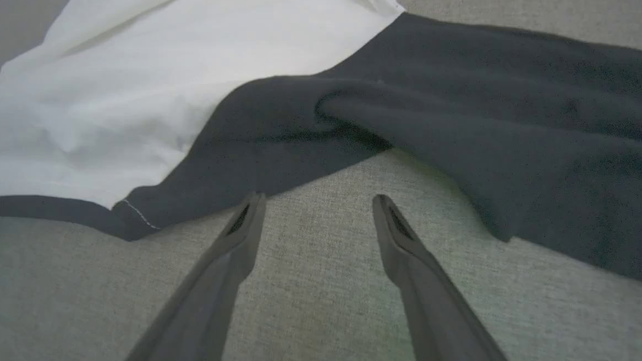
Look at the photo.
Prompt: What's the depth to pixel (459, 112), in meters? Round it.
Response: 0.13

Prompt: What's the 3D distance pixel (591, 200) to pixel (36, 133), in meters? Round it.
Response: 0.27

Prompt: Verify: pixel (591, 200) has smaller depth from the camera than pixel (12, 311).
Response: Yes

